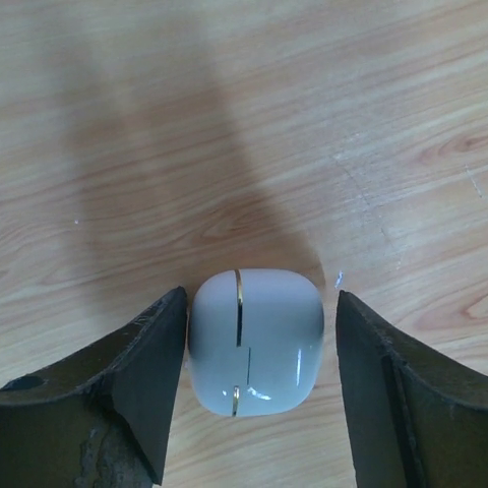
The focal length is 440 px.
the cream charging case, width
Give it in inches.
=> It's about 1.6 inches across.
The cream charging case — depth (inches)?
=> 5.2 inches from the camera.
